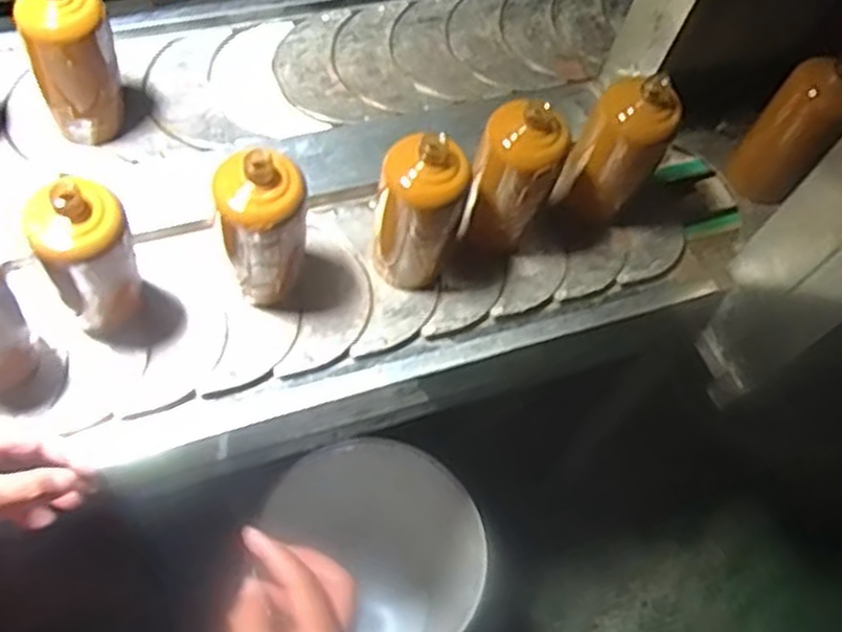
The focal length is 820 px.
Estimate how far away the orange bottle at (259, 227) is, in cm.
75.6
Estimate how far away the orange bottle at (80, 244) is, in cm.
71.8
